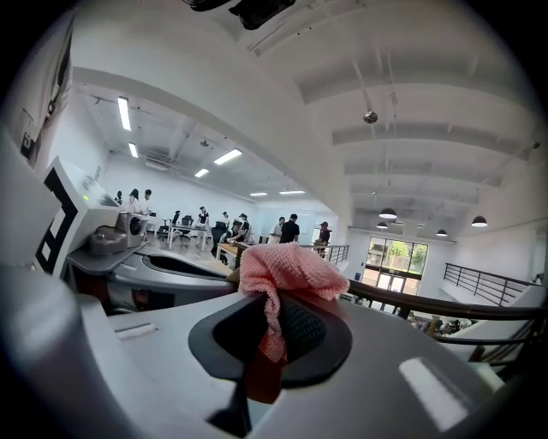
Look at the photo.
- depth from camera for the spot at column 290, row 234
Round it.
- about 3.3 metres
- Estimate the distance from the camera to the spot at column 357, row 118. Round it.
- about 2.2 metres
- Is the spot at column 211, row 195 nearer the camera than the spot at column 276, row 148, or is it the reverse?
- the spot at column 276, row 148
